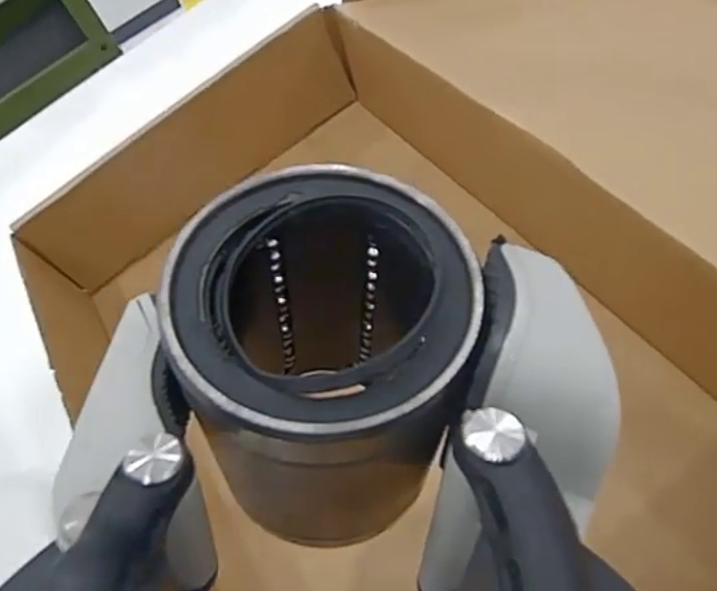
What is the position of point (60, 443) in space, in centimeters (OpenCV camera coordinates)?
(-16.1, 7.9, 33.1)

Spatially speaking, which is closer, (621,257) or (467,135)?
(621,257)

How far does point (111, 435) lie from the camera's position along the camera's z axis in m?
0.09

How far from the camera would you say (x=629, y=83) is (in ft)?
0.91

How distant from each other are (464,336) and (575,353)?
0.02m

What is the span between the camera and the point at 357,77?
0.37 metres

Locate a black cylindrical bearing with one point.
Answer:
(321,366)

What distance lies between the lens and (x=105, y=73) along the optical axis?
1.671ft

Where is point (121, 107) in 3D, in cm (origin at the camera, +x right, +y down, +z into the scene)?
(-18.4, -14.3, 47.7)

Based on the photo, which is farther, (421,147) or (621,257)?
(421,147)

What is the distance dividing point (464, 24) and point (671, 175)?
0.14 m

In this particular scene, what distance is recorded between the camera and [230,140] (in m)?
0.36

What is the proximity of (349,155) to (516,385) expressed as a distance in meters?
0.29

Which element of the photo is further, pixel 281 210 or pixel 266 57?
pixel 266 57

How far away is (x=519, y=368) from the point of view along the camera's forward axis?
0.323 feet

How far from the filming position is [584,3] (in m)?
0.35

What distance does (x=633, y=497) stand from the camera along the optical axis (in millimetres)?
229

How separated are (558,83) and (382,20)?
0.10 meters
